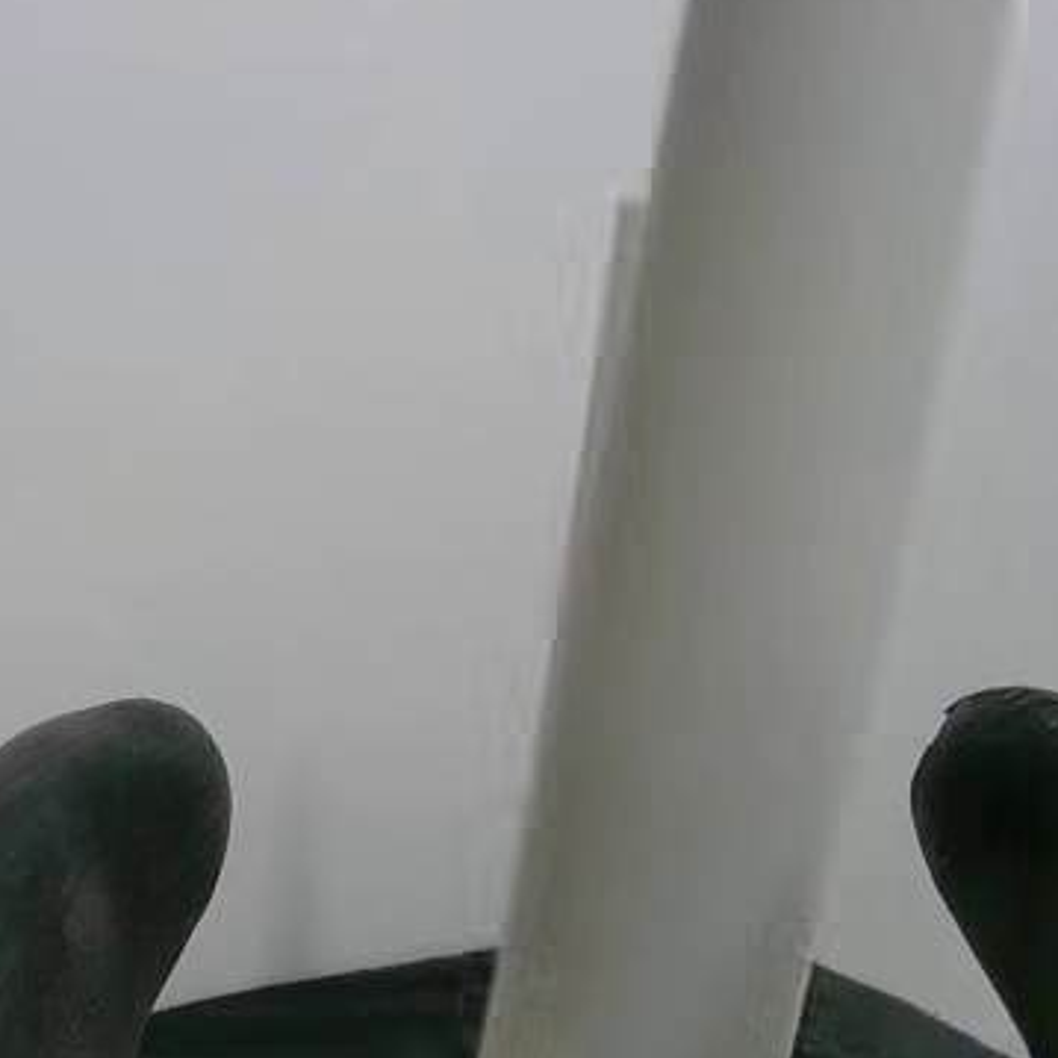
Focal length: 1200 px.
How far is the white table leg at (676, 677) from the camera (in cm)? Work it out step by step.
Physical span: about 2.1 cm
Edges: (556, 653), (862, 716)
Span in pixels = sqrt((862 - 556)^2 + (716 - 653)^2) = 312 px
Distance from the camera = focal length * physical span / span in pixels = 1200 * 2.1 / 312 = 8.1 cm
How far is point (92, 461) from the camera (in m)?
0.531
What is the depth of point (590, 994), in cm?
8.4
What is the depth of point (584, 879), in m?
0.083
